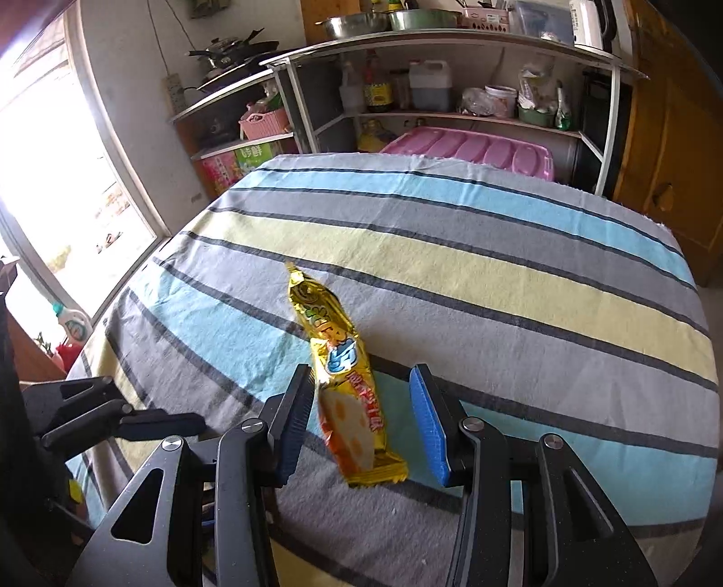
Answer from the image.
**Question:** What distance is there between the spot at pixel [467, 259] and the spot at pixel [165, 114], in meters?
**Answer:** 1.472

**Question:** Find the depth of the spot at pixel [130, 217]. Give it in meters.
**Answer:** 1.021

**Question:** Is the spot at pixel [265, 353] farther from the camera than the spot at pixel [553, 177]? Yes or no?
**Answer:** no

